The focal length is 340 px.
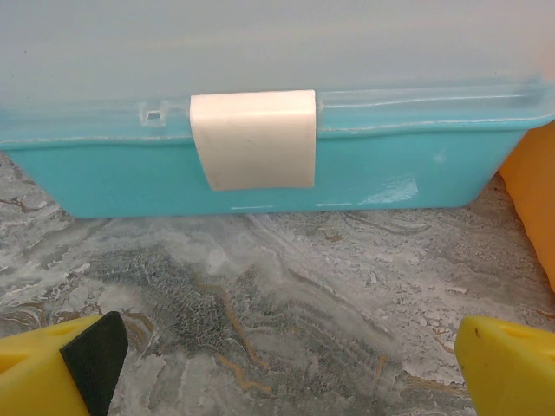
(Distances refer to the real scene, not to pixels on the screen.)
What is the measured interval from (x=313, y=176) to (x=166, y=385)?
4.42 inches

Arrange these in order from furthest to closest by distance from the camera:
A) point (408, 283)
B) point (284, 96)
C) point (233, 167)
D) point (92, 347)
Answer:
point (408, 283)
point (233, 167)
point (284, 96)
point (92, 347)

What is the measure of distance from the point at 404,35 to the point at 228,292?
0.445 feet

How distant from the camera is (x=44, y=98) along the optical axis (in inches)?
5.17

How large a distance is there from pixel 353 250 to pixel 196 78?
4.58 inches

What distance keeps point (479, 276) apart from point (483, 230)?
30 millimetres

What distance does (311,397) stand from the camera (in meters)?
0.141

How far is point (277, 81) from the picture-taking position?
124 mm

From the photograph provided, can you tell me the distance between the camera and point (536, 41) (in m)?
0.117

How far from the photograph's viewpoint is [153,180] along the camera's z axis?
16.2cm

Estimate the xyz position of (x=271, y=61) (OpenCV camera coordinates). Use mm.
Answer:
(-3, -52, 120)

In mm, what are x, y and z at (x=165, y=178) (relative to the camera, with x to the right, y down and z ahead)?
(-55, -14, 161)

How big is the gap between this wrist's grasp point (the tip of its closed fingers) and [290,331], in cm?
7.0

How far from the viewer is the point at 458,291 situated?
16.7 centimetres

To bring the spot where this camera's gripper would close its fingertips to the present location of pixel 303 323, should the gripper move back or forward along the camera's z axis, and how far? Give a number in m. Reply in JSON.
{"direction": "forward", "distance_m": 0.068}

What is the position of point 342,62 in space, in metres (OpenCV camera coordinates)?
(0.022, -0.051, 0.120)

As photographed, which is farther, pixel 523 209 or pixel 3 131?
pixel 523 209

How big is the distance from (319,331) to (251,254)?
0.179 feet

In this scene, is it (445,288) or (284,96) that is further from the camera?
(445,288)

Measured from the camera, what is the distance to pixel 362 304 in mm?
165

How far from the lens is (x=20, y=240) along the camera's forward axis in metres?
0.199

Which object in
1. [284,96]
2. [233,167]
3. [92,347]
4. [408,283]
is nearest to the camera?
[92,347]

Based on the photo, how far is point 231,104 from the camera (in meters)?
0.125

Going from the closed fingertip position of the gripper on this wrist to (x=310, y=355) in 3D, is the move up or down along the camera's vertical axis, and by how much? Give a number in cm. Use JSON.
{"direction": "down", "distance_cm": 3.1}

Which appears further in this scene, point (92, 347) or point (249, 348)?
point (249, 348)

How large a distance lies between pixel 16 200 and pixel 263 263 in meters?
0.170

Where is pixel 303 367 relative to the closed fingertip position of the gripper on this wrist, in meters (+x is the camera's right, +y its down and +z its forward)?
(0.008, 0.035, 0.056)
